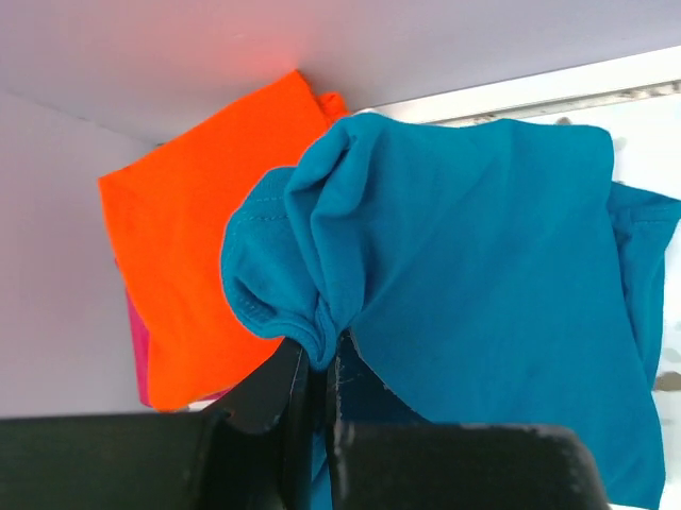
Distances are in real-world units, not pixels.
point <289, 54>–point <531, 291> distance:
211 mm
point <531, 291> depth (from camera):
220 mm
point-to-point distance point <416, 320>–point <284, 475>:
129 mm
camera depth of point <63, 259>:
389 mm
